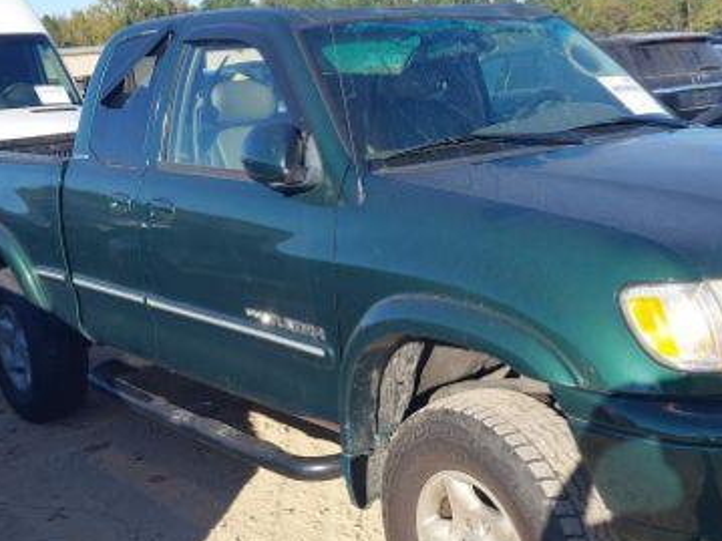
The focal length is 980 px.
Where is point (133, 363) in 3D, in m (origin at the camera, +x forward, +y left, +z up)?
(5.34, 1.21, -0.49)

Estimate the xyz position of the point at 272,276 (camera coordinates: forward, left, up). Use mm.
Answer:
(3346, 295, -21)

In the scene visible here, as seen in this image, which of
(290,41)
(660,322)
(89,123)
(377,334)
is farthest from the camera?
(89,123)

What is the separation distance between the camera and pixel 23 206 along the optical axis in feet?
15.9

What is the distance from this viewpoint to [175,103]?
3.94m

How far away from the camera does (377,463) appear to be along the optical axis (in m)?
3.22

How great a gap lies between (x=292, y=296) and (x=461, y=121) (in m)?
0.85

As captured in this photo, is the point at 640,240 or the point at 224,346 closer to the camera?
the point at 640,240

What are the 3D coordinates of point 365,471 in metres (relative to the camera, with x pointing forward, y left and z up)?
(3.22, -0.01, -0.66)

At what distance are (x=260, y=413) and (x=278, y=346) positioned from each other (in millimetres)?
1748

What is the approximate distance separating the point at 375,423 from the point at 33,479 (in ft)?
7.48

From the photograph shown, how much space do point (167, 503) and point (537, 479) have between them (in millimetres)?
2257

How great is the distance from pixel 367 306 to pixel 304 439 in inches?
78.4

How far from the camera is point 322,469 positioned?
3.33 metres

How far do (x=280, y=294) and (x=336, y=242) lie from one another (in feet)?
1.19

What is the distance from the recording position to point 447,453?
9.04 ft

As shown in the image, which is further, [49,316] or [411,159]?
[49,316]

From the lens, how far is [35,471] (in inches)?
190

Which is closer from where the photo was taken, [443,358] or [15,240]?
[443,358]

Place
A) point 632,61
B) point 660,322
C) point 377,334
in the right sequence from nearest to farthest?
1. point 660,322
2. point 377,334
3. point 632,61

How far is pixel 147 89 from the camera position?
13.5 feet

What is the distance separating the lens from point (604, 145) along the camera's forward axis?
10.9 ft

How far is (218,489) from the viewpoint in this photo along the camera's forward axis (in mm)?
4385
